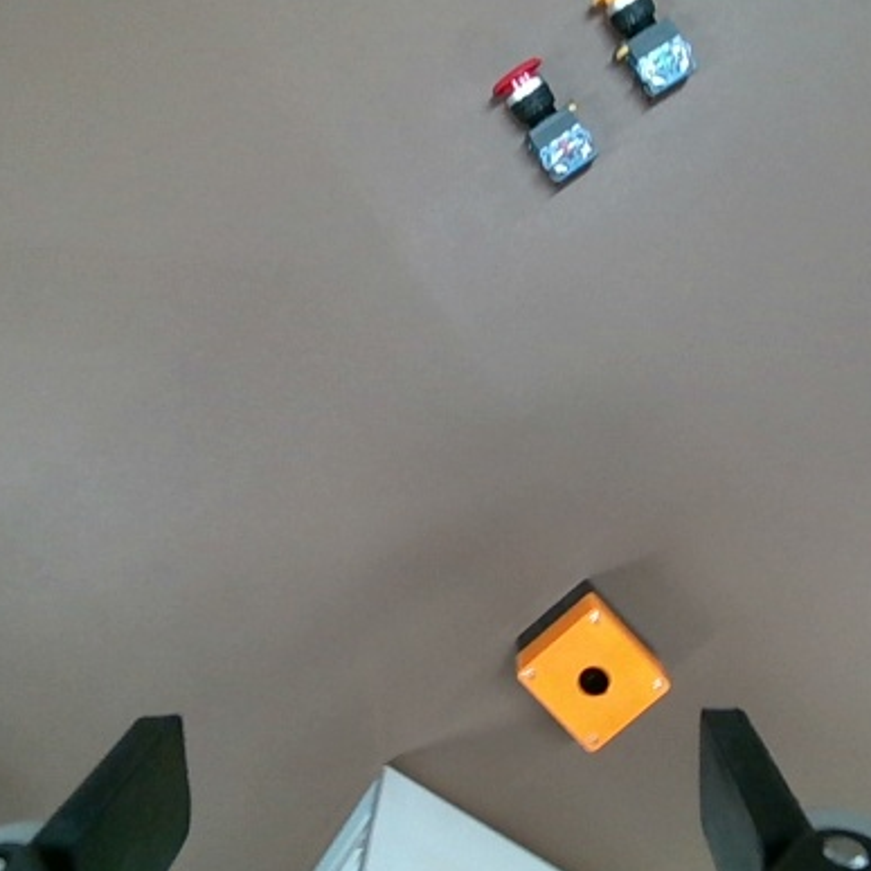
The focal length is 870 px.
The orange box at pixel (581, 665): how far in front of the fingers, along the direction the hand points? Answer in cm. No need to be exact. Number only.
40

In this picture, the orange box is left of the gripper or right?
right

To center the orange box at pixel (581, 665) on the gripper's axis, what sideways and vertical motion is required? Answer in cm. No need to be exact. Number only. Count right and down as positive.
7, 16

